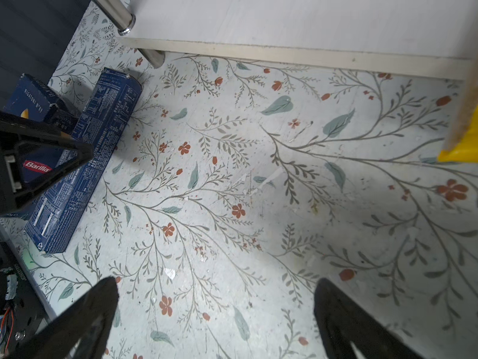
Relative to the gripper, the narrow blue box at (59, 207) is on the left.
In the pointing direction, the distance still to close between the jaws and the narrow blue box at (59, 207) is 6.7 in.
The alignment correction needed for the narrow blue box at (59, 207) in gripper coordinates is 8.8 in left and 3.0 in down.
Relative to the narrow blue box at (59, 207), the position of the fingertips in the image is lower.
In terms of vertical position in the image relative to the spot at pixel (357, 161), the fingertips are further down.
